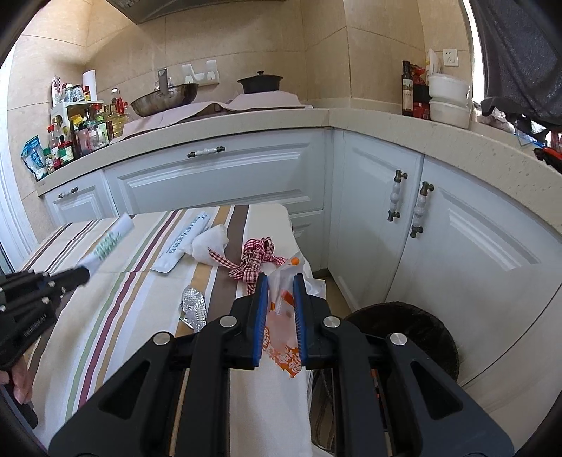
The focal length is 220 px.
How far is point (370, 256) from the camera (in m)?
0.604
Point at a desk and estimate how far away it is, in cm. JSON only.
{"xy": [116, 337], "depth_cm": 16.9}
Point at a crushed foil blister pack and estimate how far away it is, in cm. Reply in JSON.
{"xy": [193, 306], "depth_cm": 20.3}
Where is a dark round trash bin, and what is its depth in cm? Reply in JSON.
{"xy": [417, 333], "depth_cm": 36.3}
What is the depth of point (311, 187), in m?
0.779
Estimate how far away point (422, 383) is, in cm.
4.6
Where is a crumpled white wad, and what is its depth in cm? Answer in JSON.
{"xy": [210, 246], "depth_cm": 27.2}
